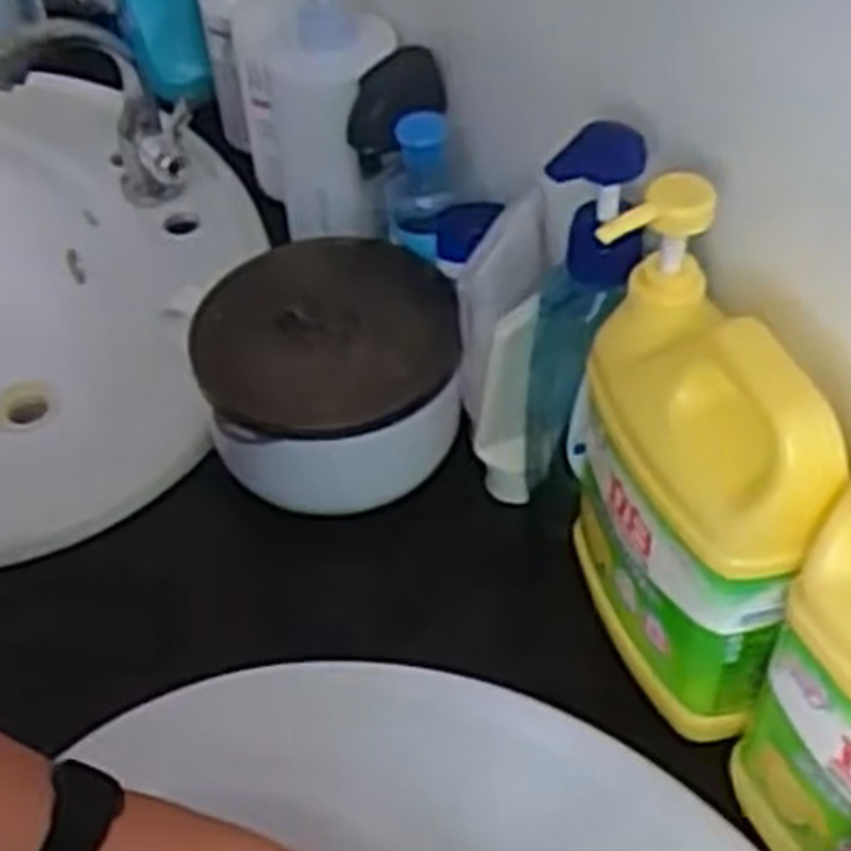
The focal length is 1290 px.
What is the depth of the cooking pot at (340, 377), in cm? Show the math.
Opposite edges: (324, 238), (324, 517)
Actual span: about 16.8 cm
Span in pixels = 517 - 238 = 279 px
Depth = focal length * actual span / span in pixels = 1290 * 16.8 / 279 = 77.7 cm
